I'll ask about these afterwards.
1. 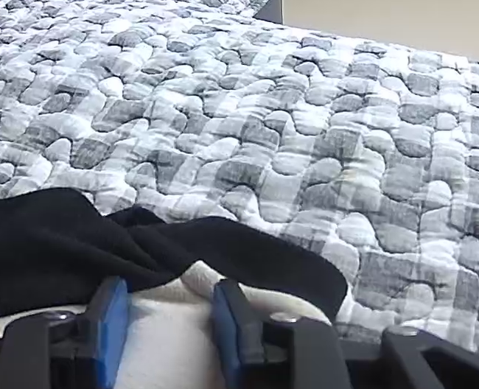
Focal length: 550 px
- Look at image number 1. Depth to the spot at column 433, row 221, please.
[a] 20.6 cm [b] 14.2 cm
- [a] 20.6 cm
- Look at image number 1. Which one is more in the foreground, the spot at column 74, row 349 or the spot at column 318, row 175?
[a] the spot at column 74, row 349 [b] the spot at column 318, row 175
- [a] the spot at column 74, row 349
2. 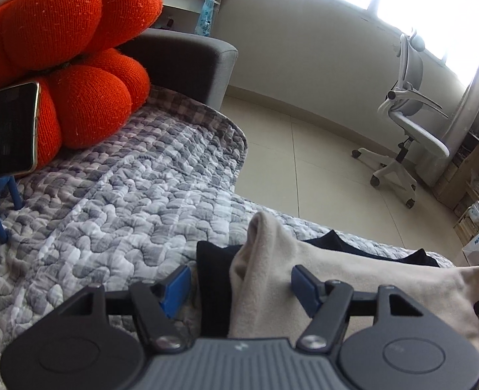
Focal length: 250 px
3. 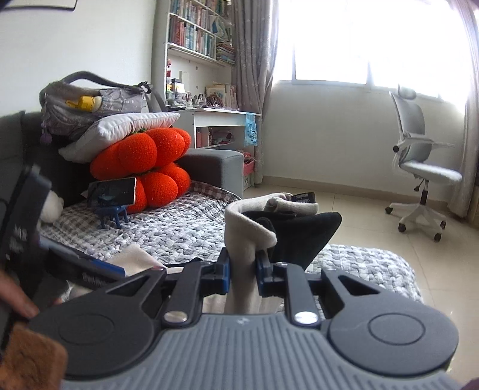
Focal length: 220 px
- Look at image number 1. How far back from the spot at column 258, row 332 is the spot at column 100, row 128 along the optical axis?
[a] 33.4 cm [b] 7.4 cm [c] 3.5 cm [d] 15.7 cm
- [d] 15.7 cm
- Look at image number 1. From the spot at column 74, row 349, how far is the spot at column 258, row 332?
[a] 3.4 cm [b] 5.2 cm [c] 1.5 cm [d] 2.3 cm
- [a] 3.4 cm
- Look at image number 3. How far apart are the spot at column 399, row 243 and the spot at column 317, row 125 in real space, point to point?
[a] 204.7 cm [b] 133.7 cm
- [b] 133.7 cm
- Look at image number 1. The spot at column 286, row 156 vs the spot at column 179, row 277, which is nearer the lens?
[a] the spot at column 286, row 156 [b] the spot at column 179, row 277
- [b] the spot at column 179, row 277
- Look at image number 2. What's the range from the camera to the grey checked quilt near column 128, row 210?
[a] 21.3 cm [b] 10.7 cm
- [a] 21.3 cm
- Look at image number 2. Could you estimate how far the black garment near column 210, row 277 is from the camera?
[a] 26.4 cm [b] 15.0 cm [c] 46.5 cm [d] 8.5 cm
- [b] 15.0 cm
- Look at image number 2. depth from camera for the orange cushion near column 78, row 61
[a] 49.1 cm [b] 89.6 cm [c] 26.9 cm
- [c] 26.9 cm
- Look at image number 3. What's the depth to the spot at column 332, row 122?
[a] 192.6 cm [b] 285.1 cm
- [a] 192.6 cm
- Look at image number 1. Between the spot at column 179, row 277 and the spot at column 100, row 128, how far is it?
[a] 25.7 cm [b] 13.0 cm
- [b] 13.0 cm
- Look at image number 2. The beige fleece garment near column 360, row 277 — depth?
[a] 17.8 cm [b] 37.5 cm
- [a] 17.8 cm
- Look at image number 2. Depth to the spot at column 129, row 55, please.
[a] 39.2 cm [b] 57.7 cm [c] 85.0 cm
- [a] 39.2 cm
